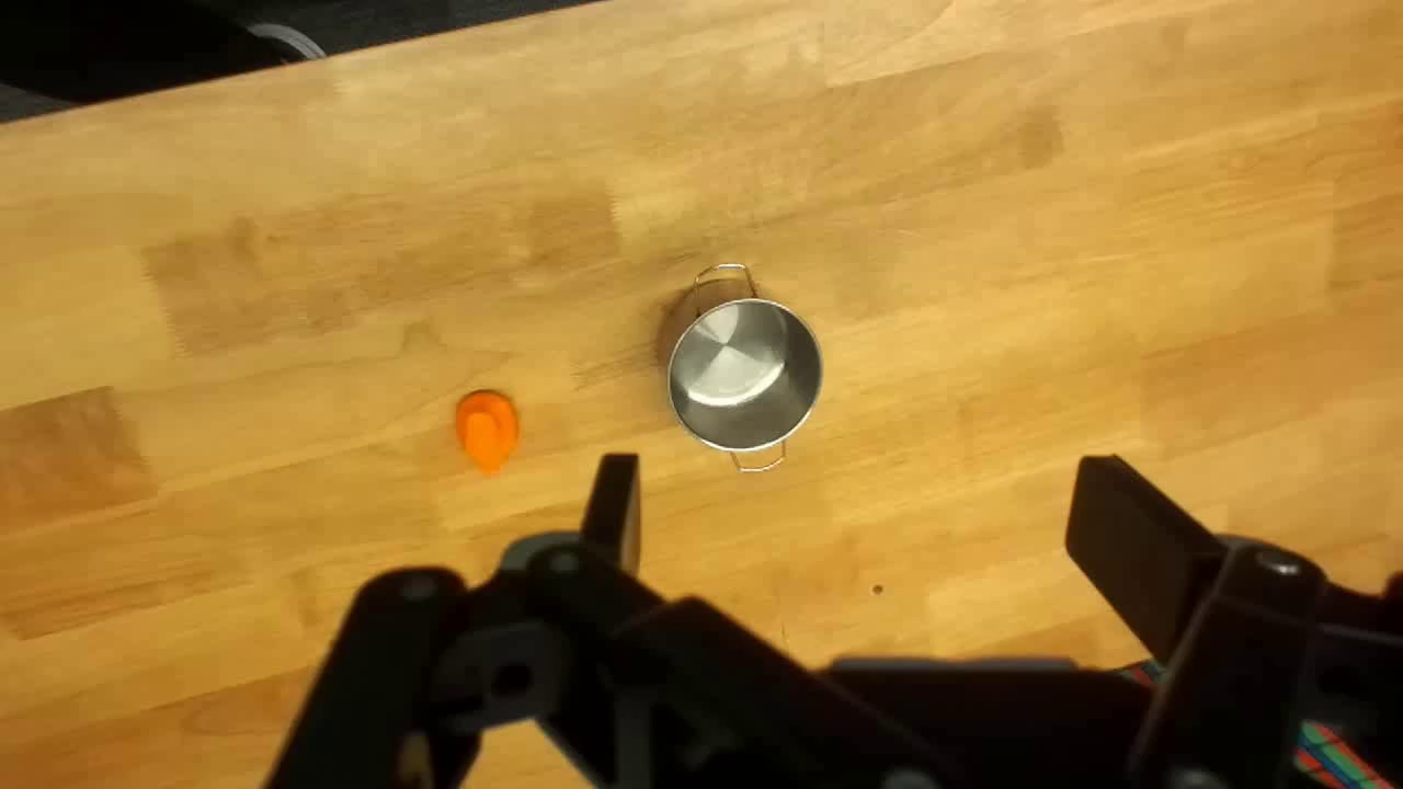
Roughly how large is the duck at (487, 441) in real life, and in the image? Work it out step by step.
Real span ≈ 5.3 cm
Opposite edges: (487, 389), (487, 473)
Span in the image = 473 - 389 = 84 px
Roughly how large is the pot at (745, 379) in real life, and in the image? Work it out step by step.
Real span ≈ 10.8 cm
Opposite edges: (670, 313), (807, 418)
Span in the image = sqrt((807 - 670)^2 + (418 - 313)^2) = 173 px
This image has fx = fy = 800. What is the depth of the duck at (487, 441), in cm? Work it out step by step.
Distance = focal length * real span / span in the image = 800 * 5.3 / 84 = 50.5 cm
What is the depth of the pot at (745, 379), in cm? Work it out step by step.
Distance = focal length * real span / span in the image = 800 * 10.8 / 173 = 49.9 cm
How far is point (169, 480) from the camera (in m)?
0.511
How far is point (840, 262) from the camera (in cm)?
52.7
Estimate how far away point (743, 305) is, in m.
0.524
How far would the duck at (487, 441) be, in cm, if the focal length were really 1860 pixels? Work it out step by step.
Distance = focal length * real span / span in the image = 1860 * 5.3 / 84 = 117.4 cm
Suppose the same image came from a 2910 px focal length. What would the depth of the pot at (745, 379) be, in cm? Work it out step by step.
Distance = focal length * real span / span in the image = 2910 * 10.8 / 173 = 181.7 cm
